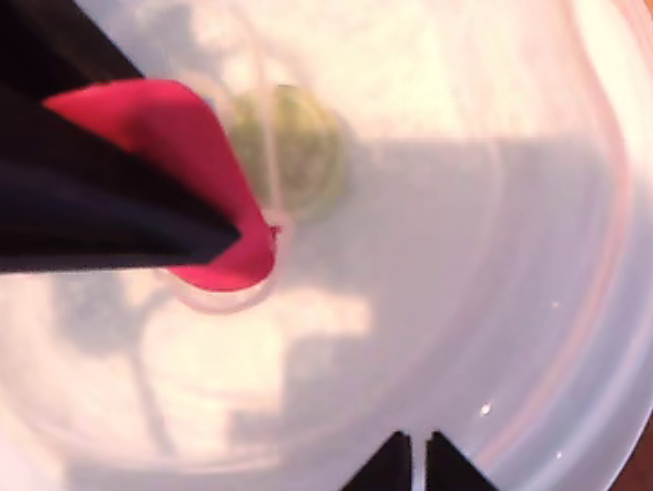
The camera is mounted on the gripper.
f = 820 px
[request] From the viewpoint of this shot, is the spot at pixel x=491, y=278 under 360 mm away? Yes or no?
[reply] yes
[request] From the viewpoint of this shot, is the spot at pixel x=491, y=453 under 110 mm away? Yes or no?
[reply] no
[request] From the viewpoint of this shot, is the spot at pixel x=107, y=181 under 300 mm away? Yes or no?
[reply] yes
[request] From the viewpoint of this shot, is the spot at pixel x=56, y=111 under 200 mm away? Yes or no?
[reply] yes
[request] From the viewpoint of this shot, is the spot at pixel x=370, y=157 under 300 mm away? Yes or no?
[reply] yes
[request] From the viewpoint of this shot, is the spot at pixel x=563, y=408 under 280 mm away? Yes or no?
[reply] yes
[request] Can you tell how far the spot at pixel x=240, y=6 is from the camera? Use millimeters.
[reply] ~220 mm
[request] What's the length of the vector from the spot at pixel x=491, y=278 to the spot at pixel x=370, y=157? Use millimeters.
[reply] ~44 mm
